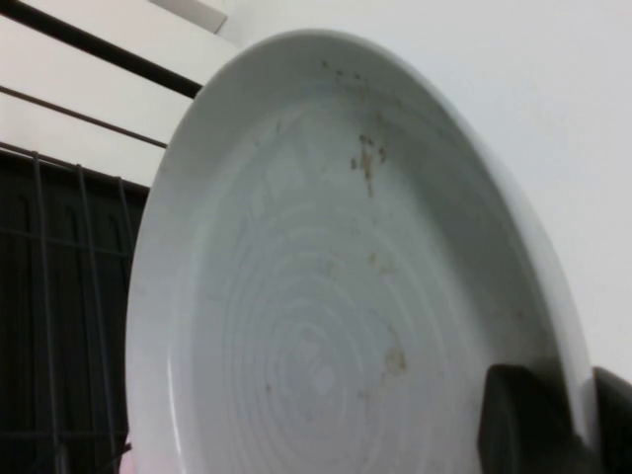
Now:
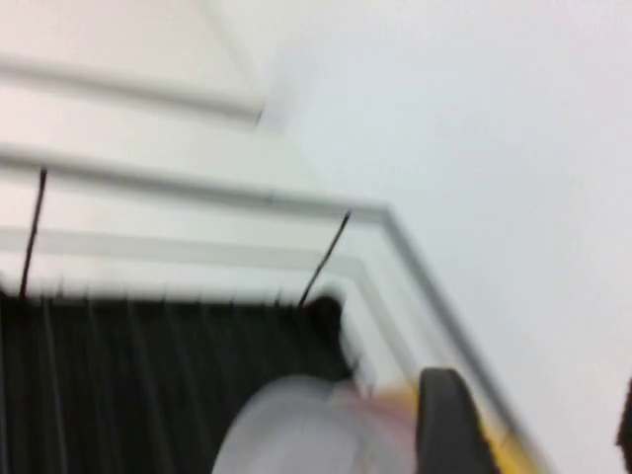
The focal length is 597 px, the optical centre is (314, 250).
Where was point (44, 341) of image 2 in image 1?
out of view
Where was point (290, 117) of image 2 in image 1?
out of view
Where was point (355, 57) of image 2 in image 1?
out of view
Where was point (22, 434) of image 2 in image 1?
out of view
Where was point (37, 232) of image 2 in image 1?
out of view
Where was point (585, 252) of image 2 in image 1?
[541, 202]
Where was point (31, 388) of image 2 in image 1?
out of view
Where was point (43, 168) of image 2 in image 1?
out of view
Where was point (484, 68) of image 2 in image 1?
out of view
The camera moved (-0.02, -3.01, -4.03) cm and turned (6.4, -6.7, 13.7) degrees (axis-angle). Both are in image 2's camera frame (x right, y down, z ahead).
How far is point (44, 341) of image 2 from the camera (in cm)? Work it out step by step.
In image 1: out of view, so can't triangulate
Depth ≈ 41.4 cm
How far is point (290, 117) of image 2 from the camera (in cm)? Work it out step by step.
In image 1: out of view, so can't triangulate
Depth ≈ 73.3 cm
